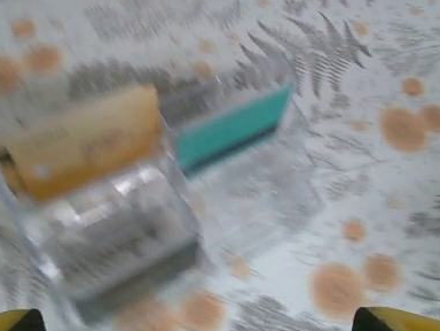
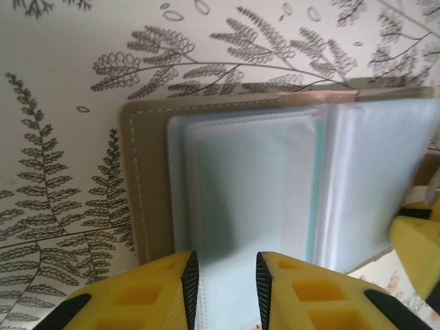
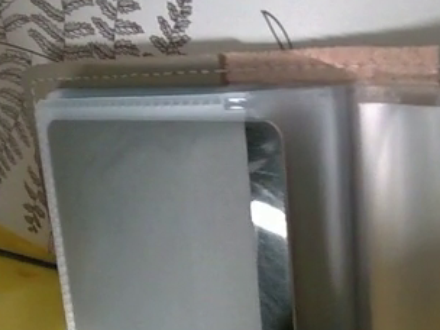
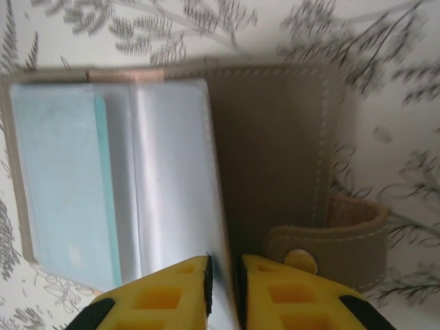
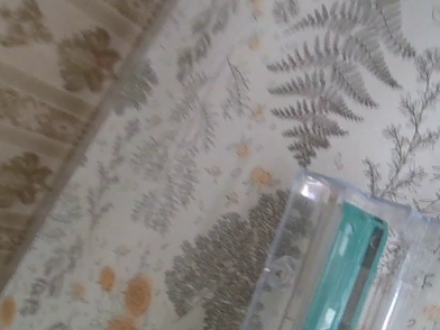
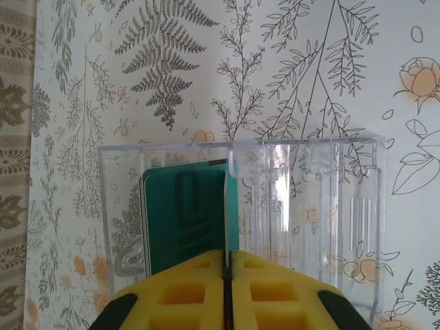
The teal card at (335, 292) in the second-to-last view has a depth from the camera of 20.5 cm.
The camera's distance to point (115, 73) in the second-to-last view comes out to 45.4 cm.
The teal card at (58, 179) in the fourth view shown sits 12.0 cm from the camera.
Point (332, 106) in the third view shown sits 8.3 cm from the camera.
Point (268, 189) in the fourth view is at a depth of 8.5 cm.
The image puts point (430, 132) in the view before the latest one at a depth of 27.4 cm.
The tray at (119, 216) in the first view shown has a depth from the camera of 33.3 cm.
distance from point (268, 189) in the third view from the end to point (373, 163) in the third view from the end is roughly 3.3 cm
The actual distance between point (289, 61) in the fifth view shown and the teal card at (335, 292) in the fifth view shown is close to 19.2 cm.
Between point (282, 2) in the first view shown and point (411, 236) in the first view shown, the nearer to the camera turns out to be point (411, 236) in the first view shown.
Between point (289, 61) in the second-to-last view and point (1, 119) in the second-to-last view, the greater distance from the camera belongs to point (1, 119) in the second-to-last view.
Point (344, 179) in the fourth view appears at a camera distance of 8.6 cm.
